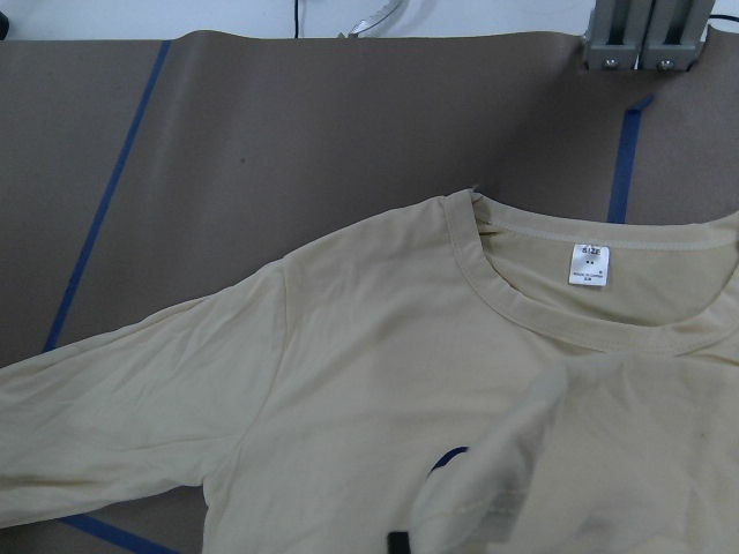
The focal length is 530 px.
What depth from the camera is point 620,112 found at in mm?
348

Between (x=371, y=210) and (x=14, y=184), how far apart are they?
0.349 m

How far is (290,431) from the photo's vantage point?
0.344m

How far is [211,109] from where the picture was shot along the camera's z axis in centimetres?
45.1

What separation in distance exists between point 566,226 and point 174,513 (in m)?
0.314

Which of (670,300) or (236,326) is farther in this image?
(236,326)

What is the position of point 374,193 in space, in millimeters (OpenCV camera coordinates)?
(3, -59, 383)

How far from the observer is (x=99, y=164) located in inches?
18.42

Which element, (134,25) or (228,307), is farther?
(134,25)

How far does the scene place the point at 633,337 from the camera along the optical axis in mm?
304

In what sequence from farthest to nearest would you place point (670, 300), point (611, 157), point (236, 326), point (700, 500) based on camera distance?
point (236, 326) → point (611, 157) → point (670, 300) → point (700, 500)

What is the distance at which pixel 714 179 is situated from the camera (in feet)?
1.049

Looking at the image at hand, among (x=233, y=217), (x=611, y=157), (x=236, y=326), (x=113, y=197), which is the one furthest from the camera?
(x=113, y=197)

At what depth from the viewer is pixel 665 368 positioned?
294 millimetres

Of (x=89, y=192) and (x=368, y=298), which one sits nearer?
(x=368, y=298)

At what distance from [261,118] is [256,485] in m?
0.278

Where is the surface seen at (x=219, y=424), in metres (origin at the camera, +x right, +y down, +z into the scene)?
(-0.102, 0.100, 0.360)

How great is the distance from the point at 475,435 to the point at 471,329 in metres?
0.064

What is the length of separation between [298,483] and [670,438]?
214mm

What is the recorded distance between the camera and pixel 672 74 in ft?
1.135

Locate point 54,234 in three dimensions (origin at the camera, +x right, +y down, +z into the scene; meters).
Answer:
(-0.271, -0.035, 0.457)

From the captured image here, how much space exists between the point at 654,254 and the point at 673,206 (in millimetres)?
34

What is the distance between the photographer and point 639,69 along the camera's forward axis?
1.156 feet
